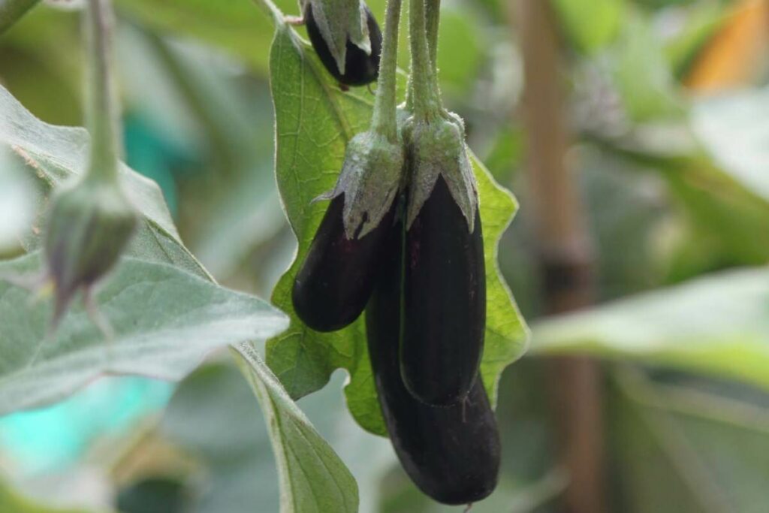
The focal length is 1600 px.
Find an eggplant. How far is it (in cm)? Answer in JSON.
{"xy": [420, 426], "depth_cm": 53.1}
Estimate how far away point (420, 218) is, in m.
0.506
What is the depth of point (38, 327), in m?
0.475
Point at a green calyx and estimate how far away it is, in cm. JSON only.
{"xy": [86, 235], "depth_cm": 41.9}
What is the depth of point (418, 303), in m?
0.504
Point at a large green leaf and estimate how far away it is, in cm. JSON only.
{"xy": [313, 176], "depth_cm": 56.5}
